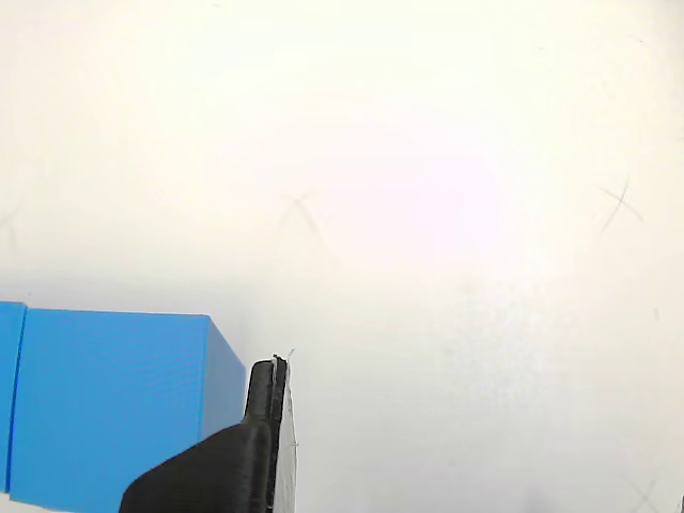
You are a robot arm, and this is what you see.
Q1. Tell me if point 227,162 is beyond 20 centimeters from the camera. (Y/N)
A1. Y

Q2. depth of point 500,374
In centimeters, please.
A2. 21.0

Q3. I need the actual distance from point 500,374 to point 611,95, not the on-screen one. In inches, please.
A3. 4.3

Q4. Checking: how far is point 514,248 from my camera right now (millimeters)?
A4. 225

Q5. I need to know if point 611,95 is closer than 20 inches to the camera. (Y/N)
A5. Y

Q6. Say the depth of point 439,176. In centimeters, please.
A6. 23.4

